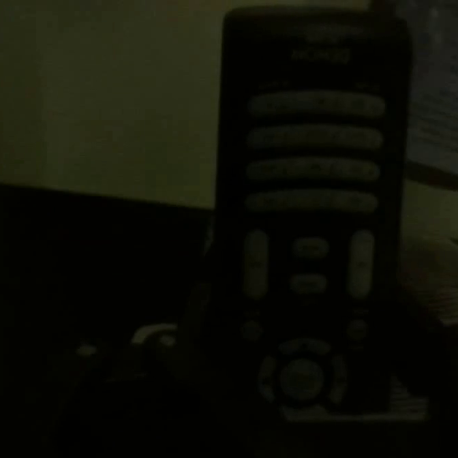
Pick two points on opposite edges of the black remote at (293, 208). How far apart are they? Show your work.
True size ≈ 4.9 cm
Edges: (216, 204), (399, 215)
Size in pixels = sqrt((399 - 216)^2 + (215 - 204)^2) = 183 px
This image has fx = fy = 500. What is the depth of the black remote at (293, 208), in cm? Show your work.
Distance = focal length * true size / size in pixels = 500 * 4.9 / 183 = 13.4 cm
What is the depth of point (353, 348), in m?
0.135
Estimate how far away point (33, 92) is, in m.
0.202
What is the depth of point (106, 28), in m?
0.203
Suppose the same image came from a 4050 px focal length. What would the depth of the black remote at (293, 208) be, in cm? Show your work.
Distance = focal length * true size / size in pixels = 4050 * 4.9 / 183 = 108.4 cm
